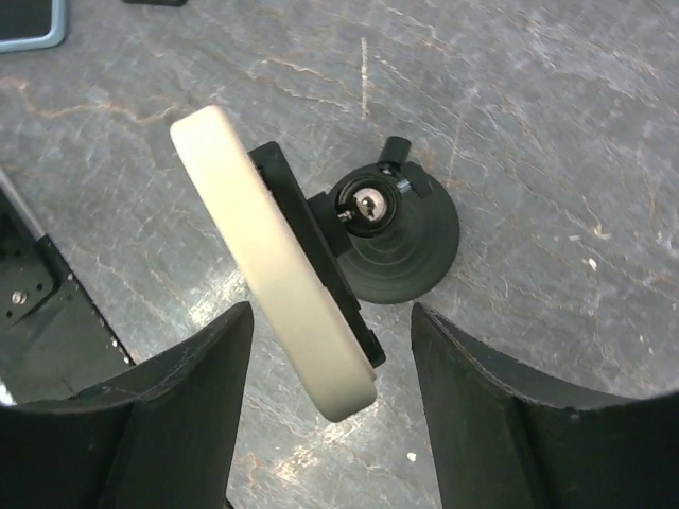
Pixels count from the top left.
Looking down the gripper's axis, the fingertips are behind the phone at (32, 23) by 33.8 centimetres.
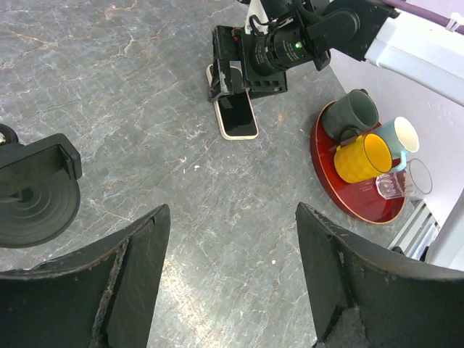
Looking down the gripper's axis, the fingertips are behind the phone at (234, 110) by 34.4 centimetres.
